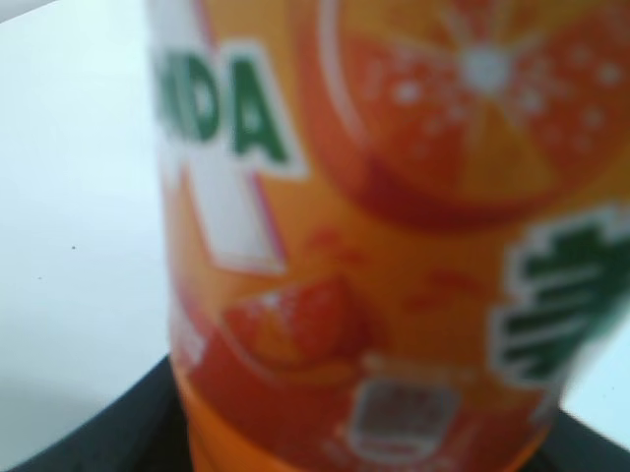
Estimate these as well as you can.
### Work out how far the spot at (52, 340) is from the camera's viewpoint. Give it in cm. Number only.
19

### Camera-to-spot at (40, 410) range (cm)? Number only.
17

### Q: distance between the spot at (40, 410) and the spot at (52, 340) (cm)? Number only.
3

